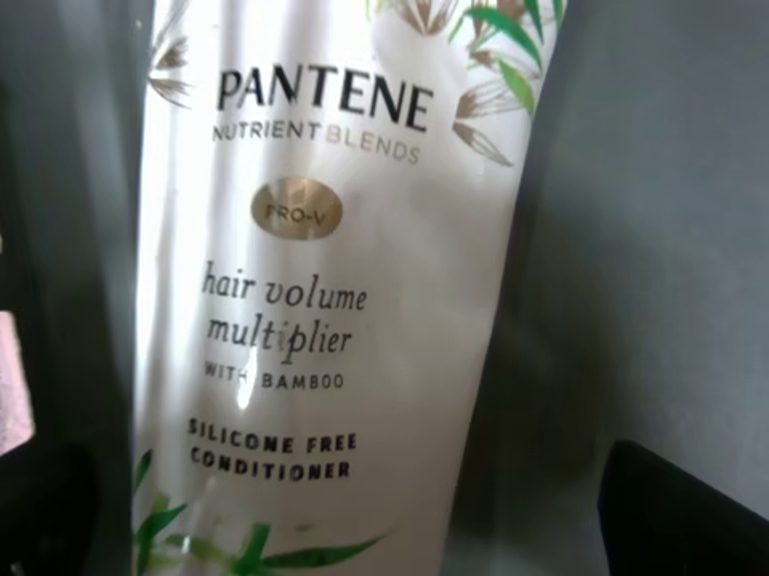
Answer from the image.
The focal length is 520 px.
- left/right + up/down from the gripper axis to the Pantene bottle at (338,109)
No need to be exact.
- Right 1 millimeter, then up 63 millimeters.
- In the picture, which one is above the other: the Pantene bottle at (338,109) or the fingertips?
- In the picture, the Pantene bottle at (338,109) is above the fingertips.
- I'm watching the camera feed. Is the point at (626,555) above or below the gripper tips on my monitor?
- The point at (626,555) appears below the gripper tips in the photo.
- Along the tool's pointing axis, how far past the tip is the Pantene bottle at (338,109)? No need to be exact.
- Roughly 8 millimeters.
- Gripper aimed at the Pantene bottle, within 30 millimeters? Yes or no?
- No.
